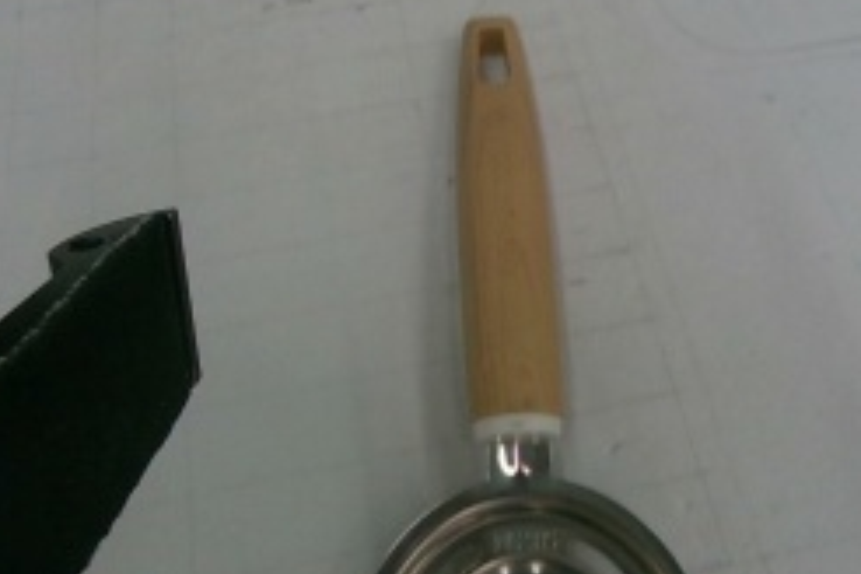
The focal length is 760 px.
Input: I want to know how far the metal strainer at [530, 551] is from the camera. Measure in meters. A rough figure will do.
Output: About 0.16 meters.
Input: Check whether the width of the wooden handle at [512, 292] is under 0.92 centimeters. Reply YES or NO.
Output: NO.
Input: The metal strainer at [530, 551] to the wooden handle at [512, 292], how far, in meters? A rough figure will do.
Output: About 0.06 meters.
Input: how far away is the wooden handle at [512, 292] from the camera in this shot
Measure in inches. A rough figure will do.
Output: About 7 inches.
